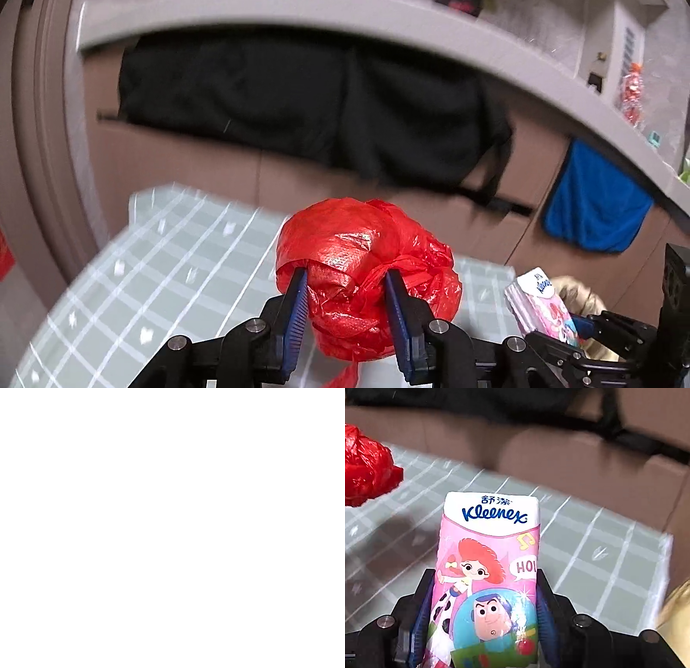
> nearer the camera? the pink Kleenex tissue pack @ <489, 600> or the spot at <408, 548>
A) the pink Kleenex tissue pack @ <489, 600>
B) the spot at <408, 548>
A
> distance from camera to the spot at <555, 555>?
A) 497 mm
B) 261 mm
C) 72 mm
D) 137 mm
B
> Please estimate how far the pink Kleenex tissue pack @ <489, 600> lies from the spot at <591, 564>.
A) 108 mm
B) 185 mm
B
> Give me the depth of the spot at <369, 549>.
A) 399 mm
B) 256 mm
B
